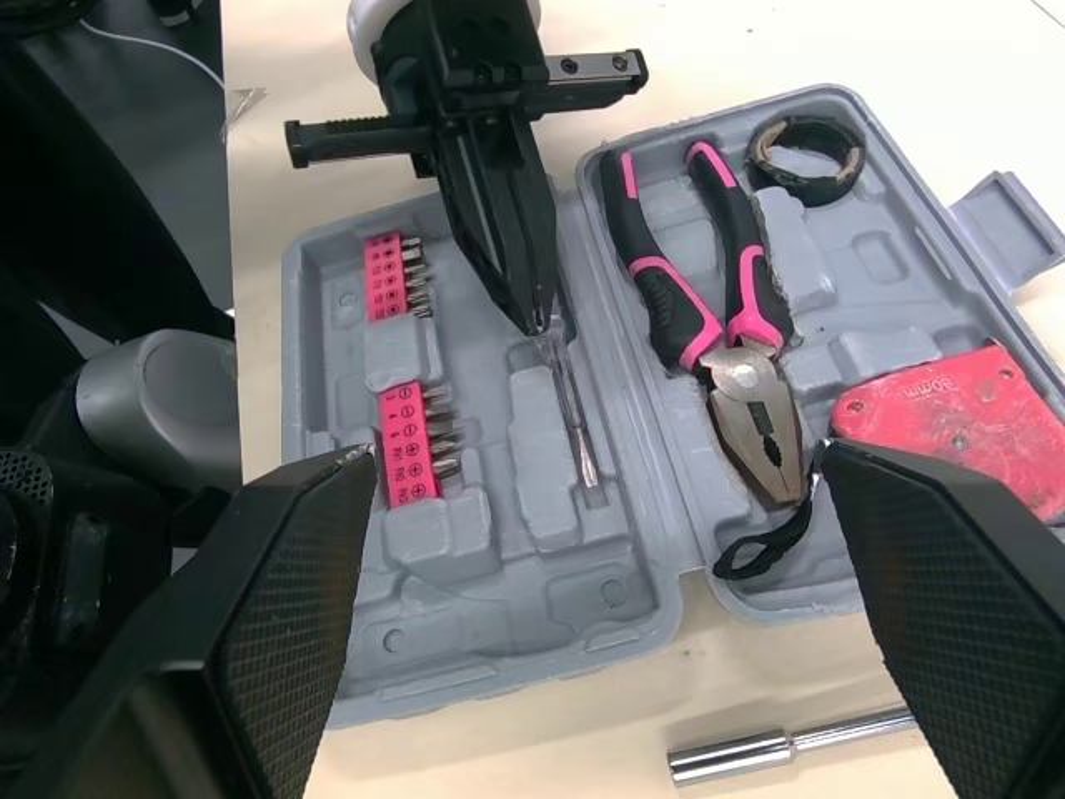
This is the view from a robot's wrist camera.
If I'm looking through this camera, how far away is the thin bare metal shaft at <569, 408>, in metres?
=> 0.222 metres
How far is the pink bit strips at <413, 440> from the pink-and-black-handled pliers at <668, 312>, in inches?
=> 3.8 inches
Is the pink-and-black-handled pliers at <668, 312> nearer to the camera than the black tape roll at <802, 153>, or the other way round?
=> the pink-and-black-handled pliers
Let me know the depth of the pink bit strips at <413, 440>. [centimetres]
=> 22.3 centimetres
